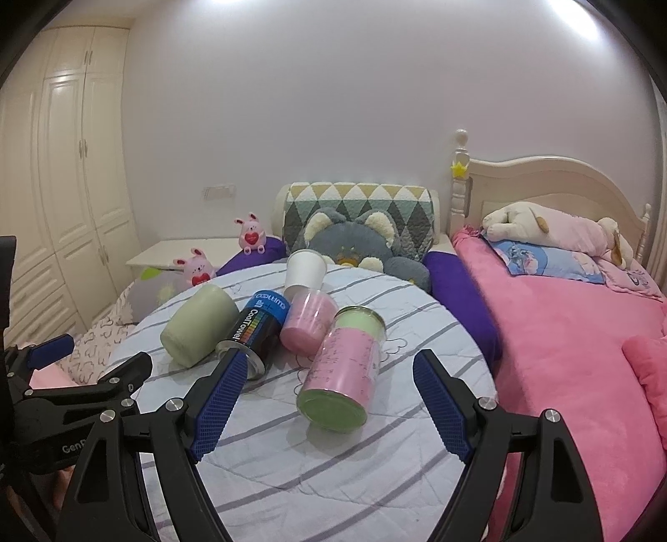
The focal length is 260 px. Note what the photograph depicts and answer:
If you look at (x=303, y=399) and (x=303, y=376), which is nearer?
(x=303, y=399)

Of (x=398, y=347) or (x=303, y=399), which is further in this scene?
(x=398, y=347)

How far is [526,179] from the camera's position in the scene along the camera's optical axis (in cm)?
89.2

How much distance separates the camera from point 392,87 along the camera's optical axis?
86.5cm

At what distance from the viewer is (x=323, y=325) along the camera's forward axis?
0.987 ft

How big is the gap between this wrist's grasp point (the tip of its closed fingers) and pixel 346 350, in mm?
106

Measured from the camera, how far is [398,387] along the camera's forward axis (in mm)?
258

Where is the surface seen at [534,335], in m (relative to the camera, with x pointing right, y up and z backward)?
(0.522, -0.128, -0.495)

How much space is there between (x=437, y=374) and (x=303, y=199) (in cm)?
109.1

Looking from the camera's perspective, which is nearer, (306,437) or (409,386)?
(306,437)

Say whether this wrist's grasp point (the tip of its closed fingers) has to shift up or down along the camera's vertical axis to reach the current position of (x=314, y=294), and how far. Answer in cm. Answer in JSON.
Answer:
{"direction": "up", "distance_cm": 2.5}

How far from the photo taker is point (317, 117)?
39.77 inches

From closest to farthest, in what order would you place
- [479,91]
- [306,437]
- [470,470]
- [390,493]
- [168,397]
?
[470,470] < [390,493] < [306,437] < [168,397] < [479,91]

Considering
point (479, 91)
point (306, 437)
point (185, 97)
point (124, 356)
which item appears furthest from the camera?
point (185, 97)

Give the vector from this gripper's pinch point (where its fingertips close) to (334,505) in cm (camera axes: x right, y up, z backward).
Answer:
(0.3, -13.9, -2.0)

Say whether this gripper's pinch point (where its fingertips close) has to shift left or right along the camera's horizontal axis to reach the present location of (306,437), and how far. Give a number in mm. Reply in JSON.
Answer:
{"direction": "left", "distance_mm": 23}

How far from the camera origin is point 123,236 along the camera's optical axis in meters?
1.455

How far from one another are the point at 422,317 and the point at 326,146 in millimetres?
1009

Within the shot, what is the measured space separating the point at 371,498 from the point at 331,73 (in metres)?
1.348

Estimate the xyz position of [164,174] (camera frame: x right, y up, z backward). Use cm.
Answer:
(-107.5, 72.2, -130.6)

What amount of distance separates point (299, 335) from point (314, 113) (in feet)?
3.650

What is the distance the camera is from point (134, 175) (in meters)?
1.341

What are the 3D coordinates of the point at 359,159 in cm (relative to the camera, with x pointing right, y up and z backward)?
(13.9, 57.9, -108.2)

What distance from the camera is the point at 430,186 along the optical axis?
1072 millimetres

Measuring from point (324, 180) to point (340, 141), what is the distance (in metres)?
0.207

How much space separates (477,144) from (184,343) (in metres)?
1.281

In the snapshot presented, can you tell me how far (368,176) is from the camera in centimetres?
111.6
